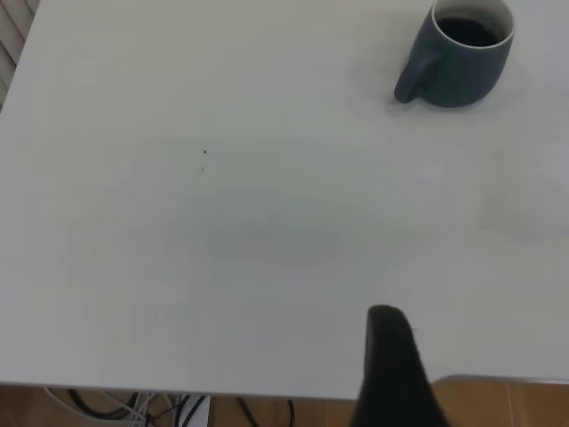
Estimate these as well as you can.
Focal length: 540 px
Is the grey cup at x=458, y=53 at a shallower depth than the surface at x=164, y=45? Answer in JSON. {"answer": true}
